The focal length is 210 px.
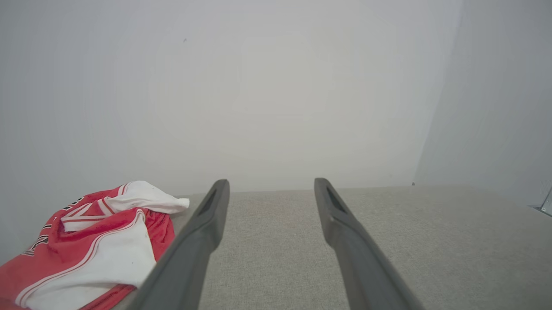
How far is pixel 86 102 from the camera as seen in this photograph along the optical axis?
484 millimetres

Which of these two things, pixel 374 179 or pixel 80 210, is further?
pixel 374 179

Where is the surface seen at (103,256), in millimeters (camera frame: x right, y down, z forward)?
(-206, 122, 249)

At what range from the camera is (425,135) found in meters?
0.73

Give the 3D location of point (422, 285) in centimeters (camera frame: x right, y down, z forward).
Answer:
(17.9, 15.9, 25.8)

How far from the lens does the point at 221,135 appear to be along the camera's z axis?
1.913 ft

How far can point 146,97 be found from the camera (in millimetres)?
509

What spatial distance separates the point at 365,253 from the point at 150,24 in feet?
1.94

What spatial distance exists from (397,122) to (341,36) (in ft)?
1.09

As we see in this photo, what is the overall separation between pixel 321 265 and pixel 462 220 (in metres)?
0.27

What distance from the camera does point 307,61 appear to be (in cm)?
55.6

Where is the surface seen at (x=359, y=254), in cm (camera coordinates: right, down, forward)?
(2.4, 2.9, 6.3)

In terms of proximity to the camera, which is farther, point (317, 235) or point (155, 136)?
point (155, 136)

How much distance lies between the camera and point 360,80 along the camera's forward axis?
1.990 ft

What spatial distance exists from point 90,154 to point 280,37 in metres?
0.57

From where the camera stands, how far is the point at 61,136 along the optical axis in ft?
1.64

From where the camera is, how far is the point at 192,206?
1.379ft

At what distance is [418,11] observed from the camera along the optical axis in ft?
1.84

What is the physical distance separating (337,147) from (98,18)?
67.9cm

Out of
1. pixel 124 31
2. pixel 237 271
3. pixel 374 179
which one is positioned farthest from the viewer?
pixel 374 179

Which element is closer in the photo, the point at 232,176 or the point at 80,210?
the point at 80,210

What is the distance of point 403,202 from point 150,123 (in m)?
0.60

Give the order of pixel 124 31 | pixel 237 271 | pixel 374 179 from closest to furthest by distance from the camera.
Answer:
pixel 237 271 → pixel 124 31 → pixel 374 179
